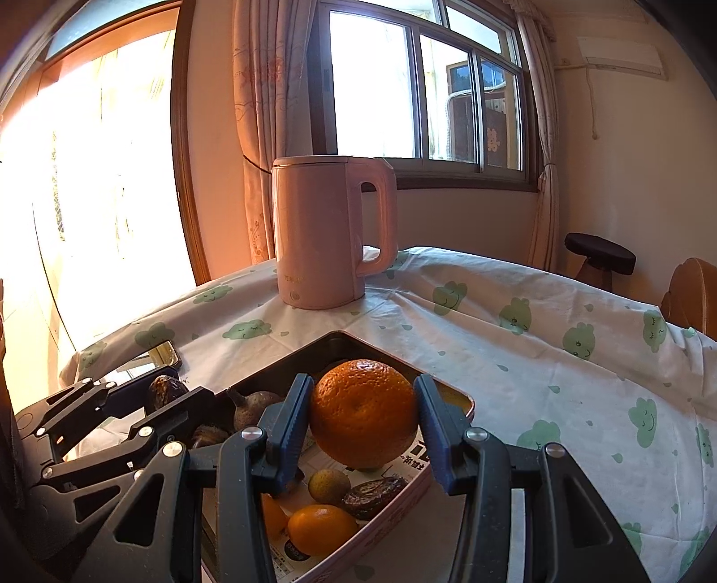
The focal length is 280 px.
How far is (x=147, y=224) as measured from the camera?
77.1cm

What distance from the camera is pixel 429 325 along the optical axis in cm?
33.0

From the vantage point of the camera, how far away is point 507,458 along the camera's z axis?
0.203 ft

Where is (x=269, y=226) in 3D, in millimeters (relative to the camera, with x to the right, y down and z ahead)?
(-320, -288, 896)

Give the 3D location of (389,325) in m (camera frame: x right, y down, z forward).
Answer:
(0.034, 0.020, 0.343)

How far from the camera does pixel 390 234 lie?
351mm

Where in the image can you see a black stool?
(601, 255)

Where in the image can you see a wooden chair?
(690, 292)

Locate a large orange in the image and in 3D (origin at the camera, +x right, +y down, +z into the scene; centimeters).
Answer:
(363,412), at (0.1, 3.8, 9.6)

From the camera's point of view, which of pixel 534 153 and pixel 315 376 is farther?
pixel 534 153

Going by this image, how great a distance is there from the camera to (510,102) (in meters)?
1.446

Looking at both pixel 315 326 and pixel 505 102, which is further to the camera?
pixel 505 102

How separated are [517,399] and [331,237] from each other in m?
0.292

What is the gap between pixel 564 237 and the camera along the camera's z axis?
1832 mm

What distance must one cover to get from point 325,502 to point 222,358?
0.218 metres

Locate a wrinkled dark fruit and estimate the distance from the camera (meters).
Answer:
[376,491], 0.131 meters

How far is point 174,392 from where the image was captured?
0.120 meters

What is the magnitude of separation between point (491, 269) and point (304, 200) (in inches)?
10.53

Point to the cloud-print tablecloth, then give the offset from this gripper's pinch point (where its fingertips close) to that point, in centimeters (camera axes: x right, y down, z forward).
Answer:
(515,358), offset (16.5, 1.8, 13.3)

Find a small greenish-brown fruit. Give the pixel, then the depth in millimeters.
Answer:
(328,486), 144 millimeters

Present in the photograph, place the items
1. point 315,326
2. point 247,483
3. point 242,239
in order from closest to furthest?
point 247,483, point 315,326, point 242,239

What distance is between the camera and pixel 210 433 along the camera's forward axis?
16.6 cm

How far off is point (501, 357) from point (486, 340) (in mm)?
32
